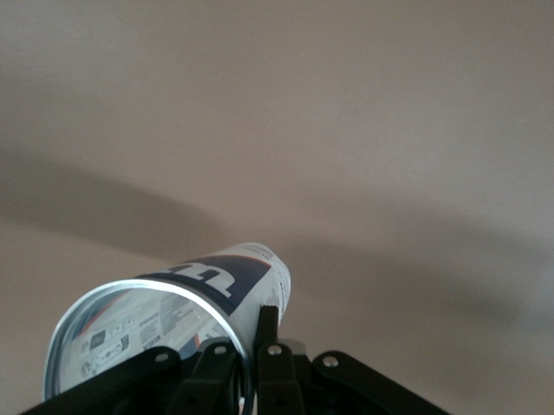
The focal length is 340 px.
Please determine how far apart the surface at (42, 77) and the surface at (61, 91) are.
Somewhere around 2.1 cm.
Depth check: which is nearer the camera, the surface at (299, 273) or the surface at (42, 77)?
The closer one is the surface at (42, 77).
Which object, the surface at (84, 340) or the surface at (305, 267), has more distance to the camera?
The surface at (305, 267) is the farther one.
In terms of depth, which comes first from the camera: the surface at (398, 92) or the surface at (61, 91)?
That's the surface at (61, 91).
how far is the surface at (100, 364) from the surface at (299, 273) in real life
Close to 31.9 cm.
